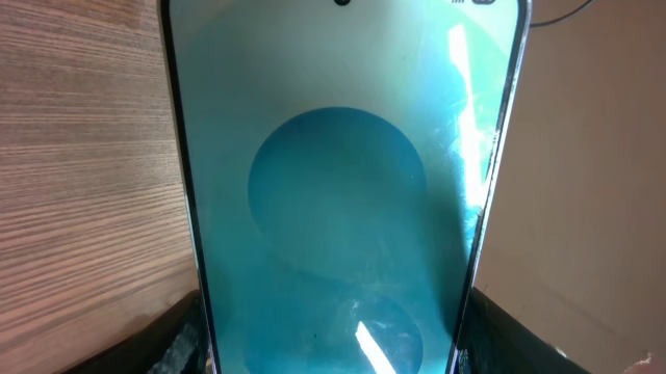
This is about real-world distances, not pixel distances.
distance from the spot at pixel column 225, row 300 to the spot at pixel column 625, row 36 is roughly 0.857 m
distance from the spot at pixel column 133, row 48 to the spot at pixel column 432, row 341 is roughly 0.213 m
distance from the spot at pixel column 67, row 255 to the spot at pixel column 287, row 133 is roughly 0.264 m
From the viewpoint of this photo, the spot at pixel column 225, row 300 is 0.081 m away.
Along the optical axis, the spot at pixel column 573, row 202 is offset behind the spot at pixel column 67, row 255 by 0.469 m.
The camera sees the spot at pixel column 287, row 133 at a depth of 0.069 m.
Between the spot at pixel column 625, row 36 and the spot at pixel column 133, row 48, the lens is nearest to the spot at pixel column 133, row 48.
